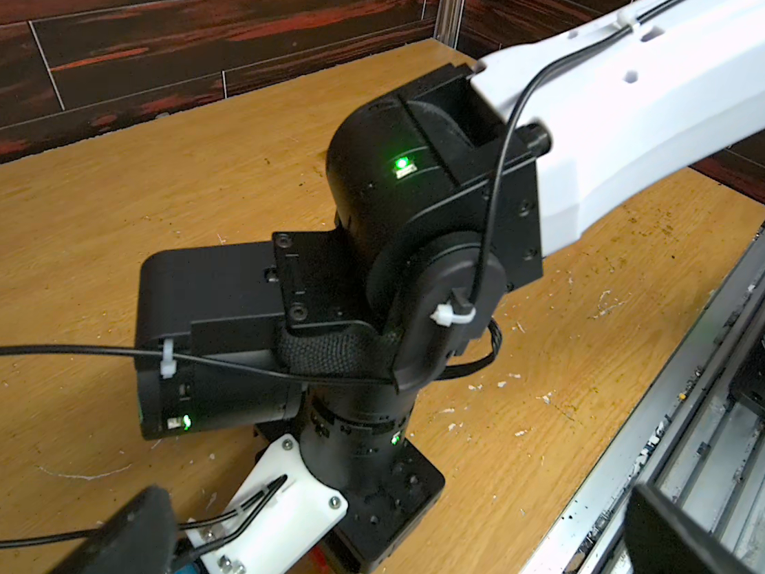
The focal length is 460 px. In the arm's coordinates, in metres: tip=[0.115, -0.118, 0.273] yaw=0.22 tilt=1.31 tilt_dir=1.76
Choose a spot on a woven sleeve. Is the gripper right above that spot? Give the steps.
Woven sleeve: at (326, 352)
Where the gripper would land: below the image
Offset right in the image ≈ -0.019 m
Offset up in the image ≈ 0.066 m
Image right, in the arm's axes = (cos(yaw), sin(yaw)) = (cos(0.22), sin(0.22)) = (0.976, 0.218)
Image up, in the arm's axes = (-sin(yaw), cos(yaw)) = (-0.218, 0.976)
Move = offset right * image right + offset up * image up = -0.019 * (0.976, 0.218) + 0.066 * (-0.218, 0.976) = (-0.033, 0.060) m
New position = tip + move = (0.115, -0.118) + (-0.033, 0.060) = (0.082, -0.058) m
Length of the move = sqrt((-0.033)^2 + 0.060^2) = 0.068 m
Lined up (within 0.02 m)? 0.068 >= 0.02, so no
